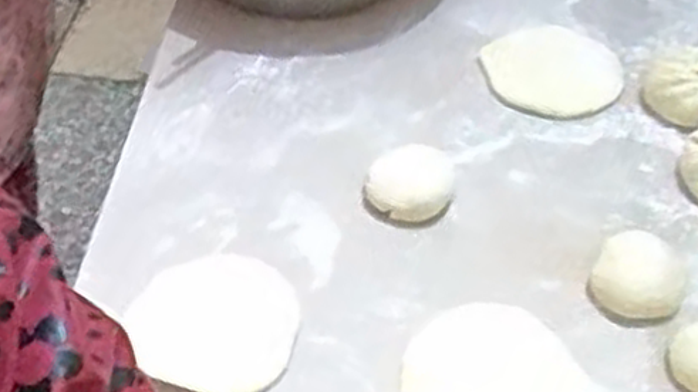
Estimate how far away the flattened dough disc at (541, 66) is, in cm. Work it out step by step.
Endpoints: (482, 71), (624, 72)
Physical size: about 10.8 cm
Size in pixels = sqrt((624 - 482)^2 + (72 - 71)^2) = 142 px
Focal length: about 1000 px
Distance from the camera = focal length * physical size / size in pixels = 1000 * 10.8 / 142 = 76.1 cm
